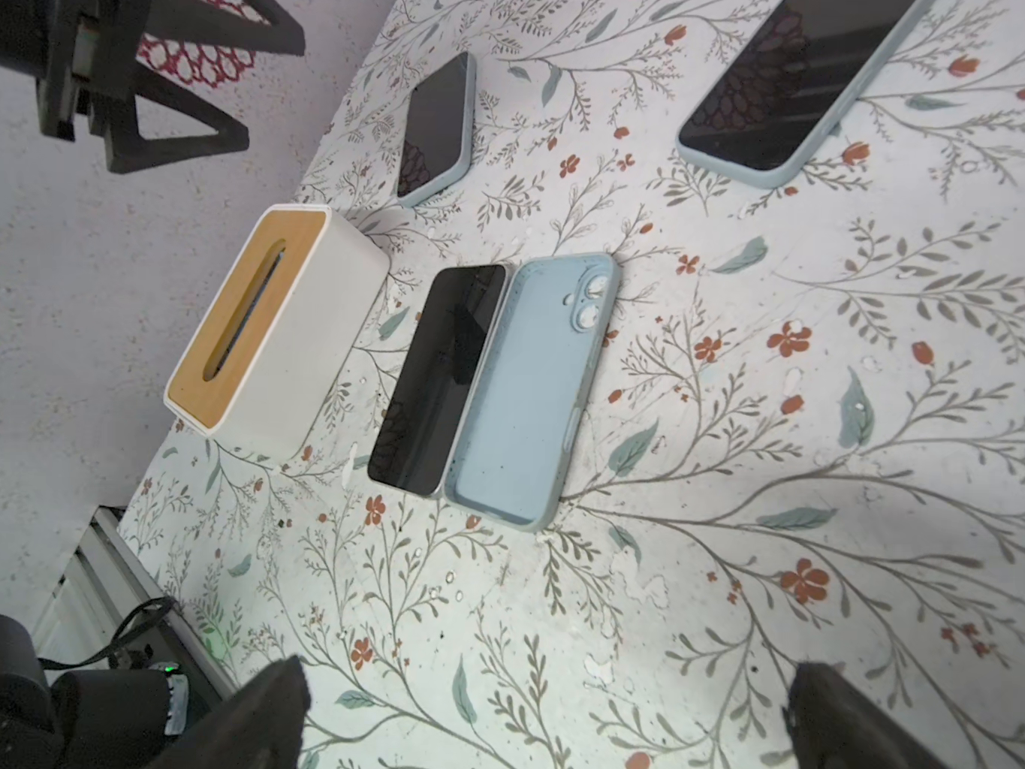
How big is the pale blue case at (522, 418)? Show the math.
True span ≈ 15.4 cm
Edge pixels: (494, 517), (568, 256)
Apparent span = √((568 − 494)² + (517 − 256)²) = 271 px
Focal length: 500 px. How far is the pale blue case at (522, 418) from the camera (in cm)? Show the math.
Depth = focal length × true span / apparent span = 500 × 15.4 / 271 = 28.4 cm
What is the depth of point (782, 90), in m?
0.266
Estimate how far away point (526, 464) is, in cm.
27.3
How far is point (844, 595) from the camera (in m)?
0.182
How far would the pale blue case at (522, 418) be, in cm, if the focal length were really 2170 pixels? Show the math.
Depth = focal length × true span / apparent span = 2170 × 15.4 / 271 = 123.3 cm
